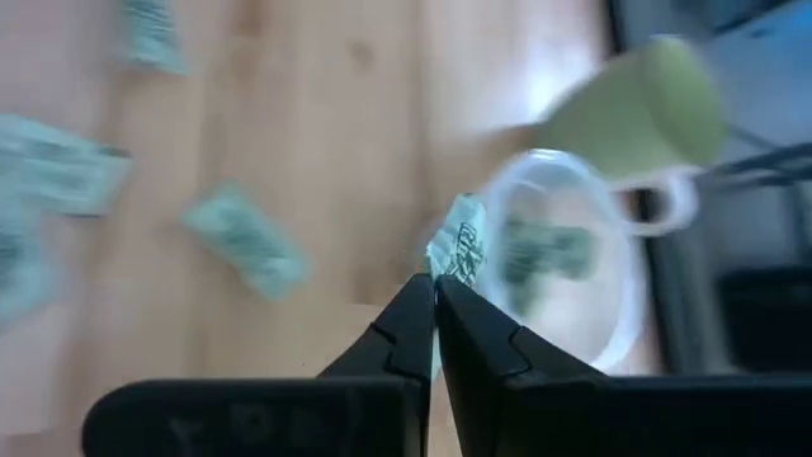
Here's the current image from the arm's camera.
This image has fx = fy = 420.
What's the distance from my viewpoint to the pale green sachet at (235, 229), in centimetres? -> It's roughly 19.0 cm from the lens.
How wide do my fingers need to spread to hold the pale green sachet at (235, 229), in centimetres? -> 2.7 cm wide.
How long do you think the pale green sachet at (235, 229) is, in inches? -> Around 2.2 in, longest side.
